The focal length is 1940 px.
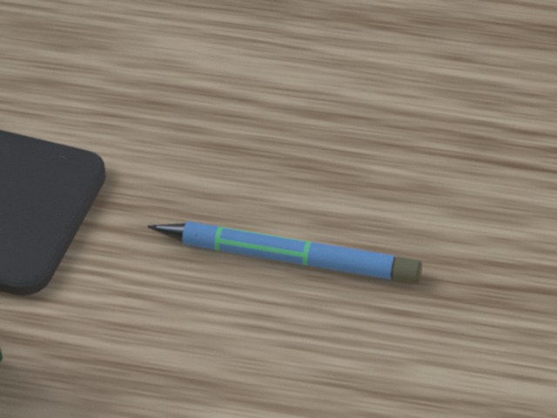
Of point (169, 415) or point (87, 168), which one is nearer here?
point (169, 415)

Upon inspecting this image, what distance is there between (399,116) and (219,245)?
0.338 ft

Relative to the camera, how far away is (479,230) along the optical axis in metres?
0.758

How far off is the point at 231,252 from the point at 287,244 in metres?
0.023

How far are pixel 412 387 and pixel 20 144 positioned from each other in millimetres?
194

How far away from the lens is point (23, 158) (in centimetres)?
78.0

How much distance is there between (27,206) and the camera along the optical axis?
0.762m

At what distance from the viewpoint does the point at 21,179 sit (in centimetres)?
77.2

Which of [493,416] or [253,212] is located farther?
[253,212]

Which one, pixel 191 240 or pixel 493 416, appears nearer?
pixel 493 416

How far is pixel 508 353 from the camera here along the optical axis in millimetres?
717

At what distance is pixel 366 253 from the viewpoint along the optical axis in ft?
2.427

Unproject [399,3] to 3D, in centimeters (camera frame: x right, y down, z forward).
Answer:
(5.3, -9.0, 84.7)

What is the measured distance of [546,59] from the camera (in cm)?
82.0

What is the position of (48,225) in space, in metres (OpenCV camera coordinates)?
(-0.089, 0.007, 0.755)

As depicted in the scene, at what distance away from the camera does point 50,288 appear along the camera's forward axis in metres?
0.745

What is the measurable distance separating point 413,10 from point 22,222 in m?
0.202
